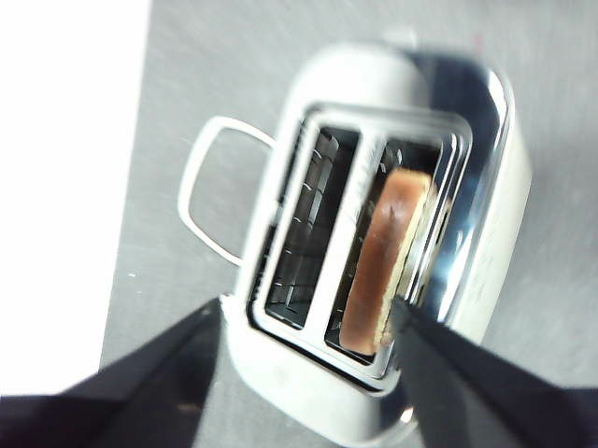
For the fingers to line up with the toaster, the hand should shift 10.9 cm right.
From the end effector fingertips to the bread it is 11.0 cm.
